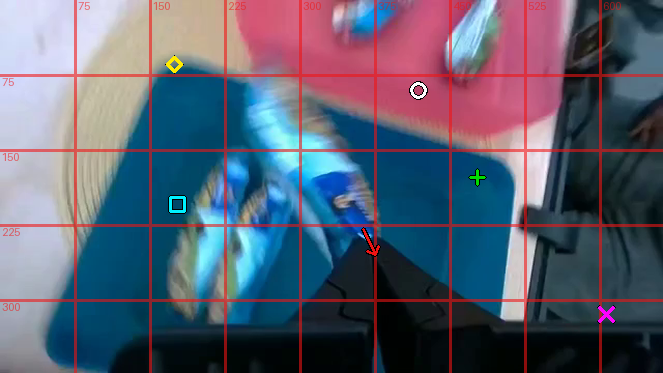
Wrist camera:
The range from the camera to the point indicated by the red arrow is 92 mm.
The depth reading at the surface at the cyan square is 267 mm.
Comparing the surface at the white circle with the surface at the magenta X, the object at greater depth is the surface at the magenta X.
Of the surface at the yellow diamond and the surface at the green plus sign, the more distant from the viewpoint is the surface at the green plus sign.
